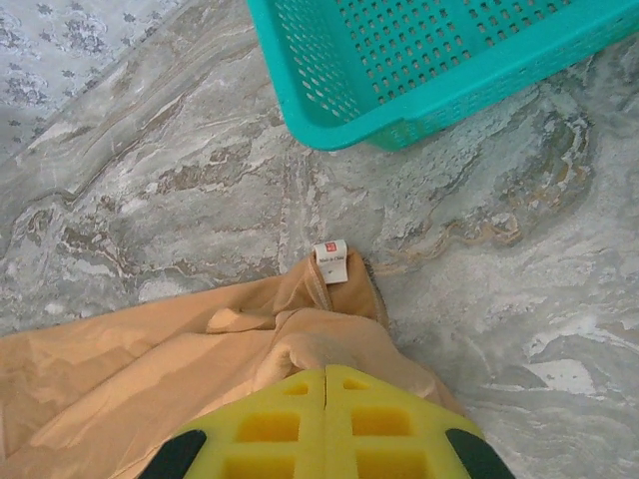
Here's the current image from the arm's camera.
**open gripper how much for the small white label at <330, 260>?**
About 2.3 centimetres, judging by the image.

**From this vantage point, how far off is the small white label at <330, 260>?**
It's 29.3 centimetres away.

